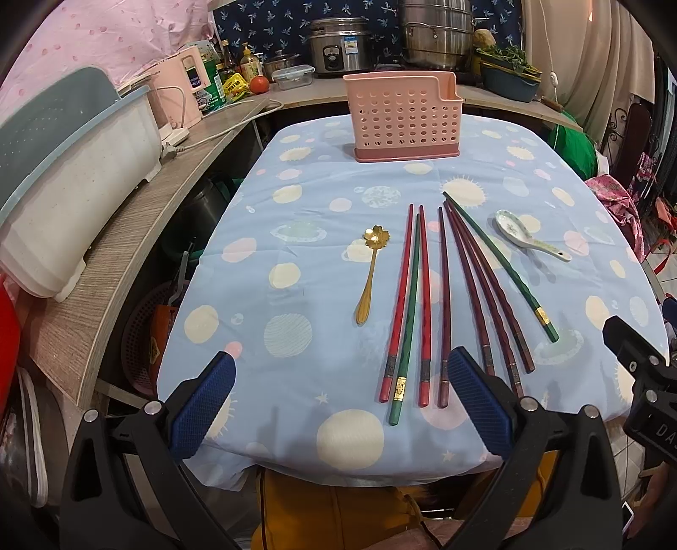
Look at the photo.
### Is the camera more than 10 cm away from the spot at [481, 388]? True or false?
false

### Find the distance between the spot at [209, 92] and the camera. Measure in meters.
about 0.623 m

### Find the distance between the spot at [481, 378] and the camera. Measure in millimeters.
about 80 mm

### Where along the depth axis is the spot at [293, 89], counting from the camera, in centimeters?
about 72.2 cm

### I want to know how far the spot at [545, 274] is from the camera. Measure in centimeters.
about 22.8 cm

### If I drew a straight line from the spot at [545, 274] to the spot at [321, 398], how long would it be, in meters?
about 0.271 m

